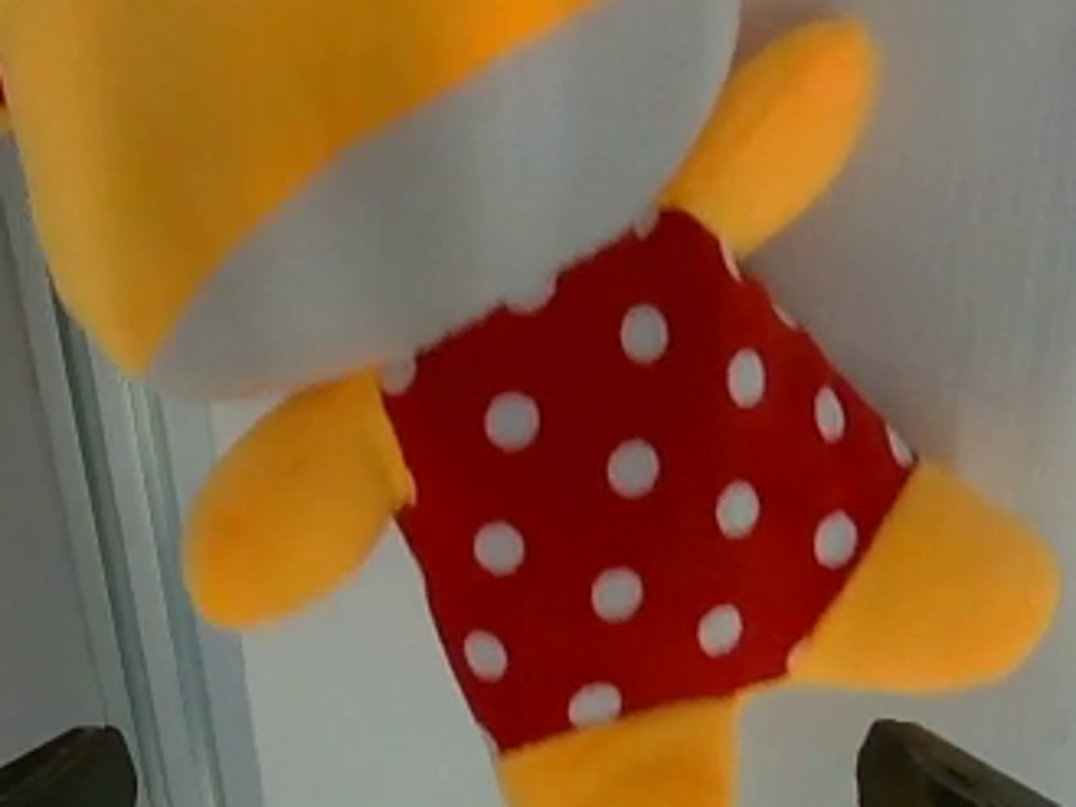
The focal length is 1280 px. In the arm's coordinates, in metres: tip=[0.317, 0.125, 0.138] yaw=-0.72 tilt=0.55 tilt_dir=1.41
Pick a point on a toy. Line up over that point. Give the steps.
Toy: pixel (394, 148)
Spot straight below the gripper: (601, 583)
Error right in the picture ≈ -0.022 m
Error up in the picture ≈ 0.066 m
Picture right, in the arm's axes = (cos(yaw), sin(yaw)) = (cos(-0.72), sin(-0.72)) = (0.752, -0.659)
Picture up, in the arm's axes = (-sin(yaw), cos(yaw)) = (0.659, 0.752)
Move = error right · picture right + error up · picture up = -0.022 · (0.752, -0.659) + 0.066 · (0.659, 0.752) = (0.027, 0.064) m
Goal = tip + move = (0.317, 0.125) + (0.027, 0.064) = (0.344, 0.189) m
Distance to move = √(0.027² + 0.064²) = 0.069 m
Already lined up (within 0.02 m)? 0.069 ≥ 0.02, so no
